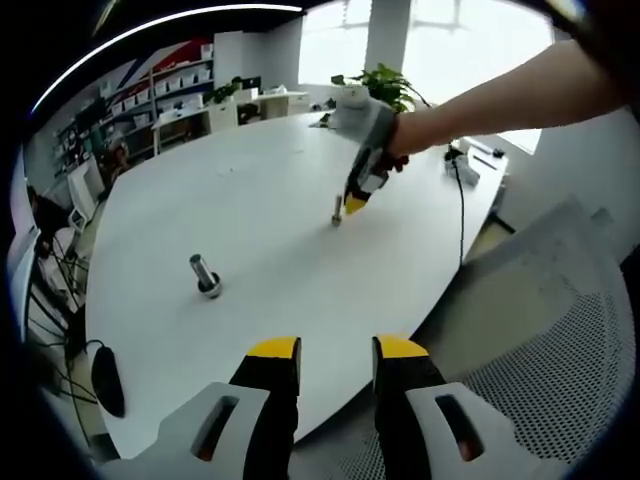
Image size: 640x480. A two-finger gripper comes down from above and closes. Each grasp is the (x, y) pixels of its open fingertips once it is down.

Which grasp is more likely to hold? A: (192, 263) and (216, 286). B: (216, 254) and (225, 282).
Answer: A

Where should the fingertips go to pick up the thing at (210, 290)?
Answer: [[185, 286], [223, 264]]

